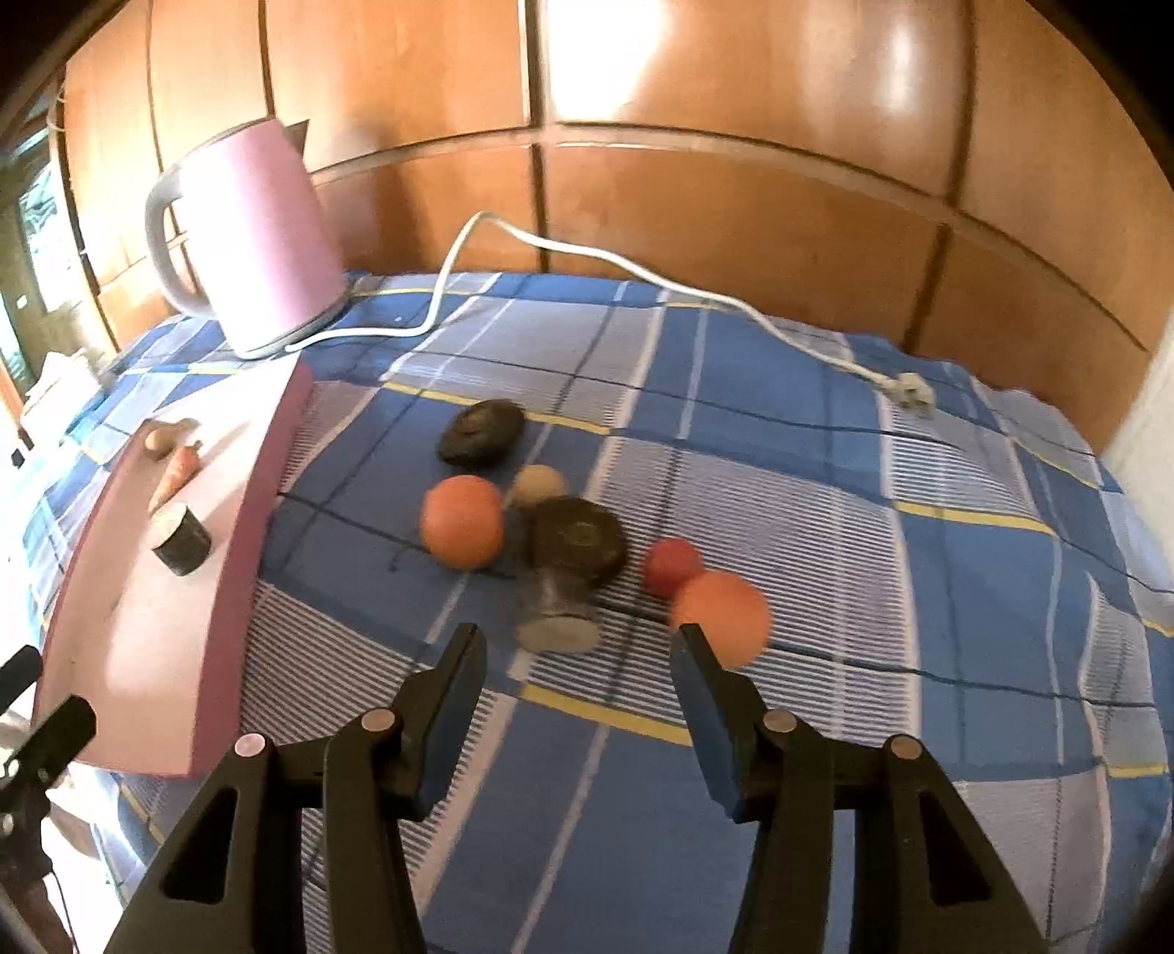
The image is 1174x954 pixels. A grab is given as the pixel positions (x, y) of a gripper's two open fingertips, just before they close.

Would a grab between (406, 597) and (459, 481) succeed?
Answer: Yes

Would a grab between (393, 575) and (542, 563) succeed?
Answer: No

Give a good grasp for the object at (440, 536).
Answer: [[405, 558], [528, 520]]

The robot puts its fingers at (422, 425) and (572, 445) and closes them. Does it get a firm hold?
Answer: Yes

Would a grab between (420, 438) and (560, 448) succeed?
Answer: Yes

